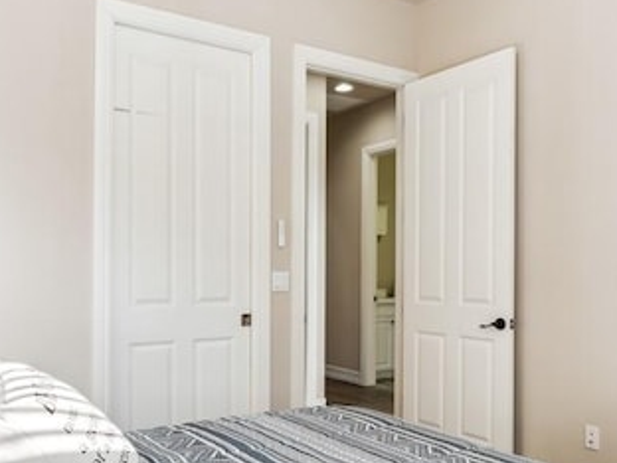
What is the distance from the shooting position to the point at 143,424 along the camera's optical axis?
294cm

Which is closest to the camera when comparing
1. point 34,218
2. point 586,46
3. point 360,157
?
point 34,218

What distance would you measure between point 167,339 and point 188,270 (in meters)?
0.36

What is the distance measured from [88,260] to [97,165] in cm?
44

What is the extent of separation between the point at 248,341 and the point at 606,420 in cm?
177

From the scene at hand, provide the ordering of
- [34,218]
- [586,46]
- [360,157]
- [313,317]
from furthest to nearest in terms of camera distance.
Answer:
[360,157], [313,317], [586,46], [34,218]

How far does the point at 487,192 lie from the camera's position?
11.3ft

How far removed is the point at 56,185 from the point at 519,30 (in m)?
2.51

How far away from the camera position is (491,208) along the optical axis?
134 inches

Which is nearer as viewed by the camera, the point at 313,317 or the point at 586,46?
the point at 586,46

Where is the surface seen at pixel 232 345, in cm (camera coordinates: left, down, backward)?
(40, 60, -324)

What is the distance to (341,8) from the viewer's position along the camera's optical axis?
3754 mm

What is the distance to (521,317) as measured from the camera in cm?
337

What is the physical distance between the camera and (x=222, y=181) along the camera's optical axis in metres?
3.27

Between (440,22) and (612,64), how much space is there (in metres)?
1.21

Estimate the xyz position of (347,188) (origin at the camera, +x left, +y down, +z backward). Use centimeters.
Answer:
(-39, -43, -659)

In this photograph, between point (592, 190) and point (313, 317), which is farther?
point (313, 317)

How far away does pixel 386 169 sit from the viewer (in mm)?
7552

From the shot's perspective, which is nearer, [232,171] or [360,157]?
[232,171]

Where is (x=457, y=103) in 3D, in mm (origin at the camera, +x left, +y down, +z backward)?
(-832, -709, -3624)

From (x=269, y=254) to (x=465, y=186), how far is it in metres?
1.15

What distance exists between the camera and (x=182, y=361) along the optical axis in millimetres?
3076

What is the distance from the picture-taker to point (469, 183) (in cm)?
353
